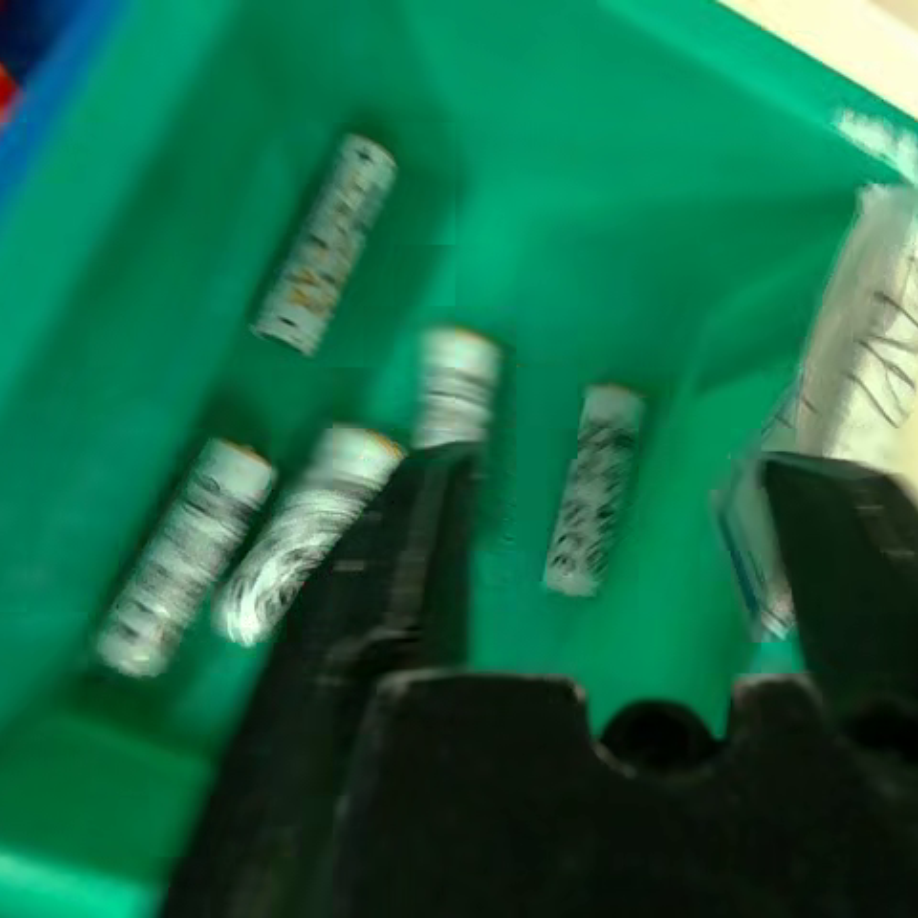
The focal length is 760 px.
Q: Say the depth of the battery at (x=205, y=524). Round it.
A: ~17 cm
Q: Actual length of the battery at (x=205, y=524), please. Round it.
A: ~6 cm
